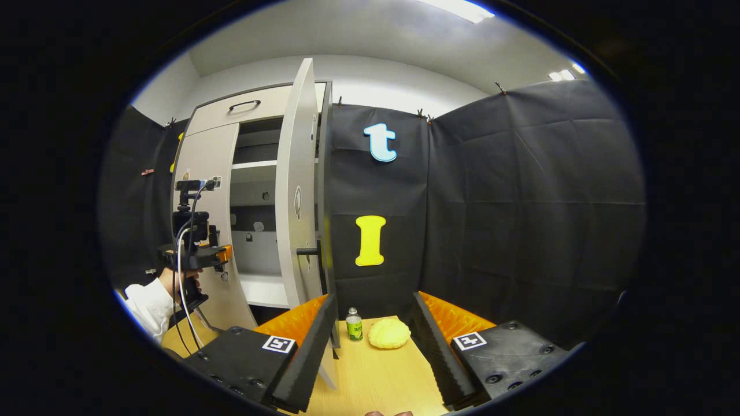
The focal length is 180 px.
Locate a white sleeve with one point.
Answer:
(147, 300)

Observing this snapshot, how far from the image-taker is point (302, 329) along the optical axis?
77 millimetres

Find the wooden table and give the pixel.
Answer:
(376, 375)

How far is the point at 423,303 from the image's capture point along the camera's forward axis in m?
0.11

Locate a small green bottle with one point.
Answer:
(354, 326)

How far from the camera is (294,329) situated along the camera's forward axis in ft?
0.25

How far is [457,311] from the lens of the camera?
0.09 metres

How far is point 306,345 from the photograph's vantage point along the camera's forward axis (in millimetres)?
61

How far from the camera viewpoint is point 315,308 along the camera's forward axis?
0.367ft

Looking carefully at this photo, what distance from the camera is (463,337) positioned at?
2.30 inches

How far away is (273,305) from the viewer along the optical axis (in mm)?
354
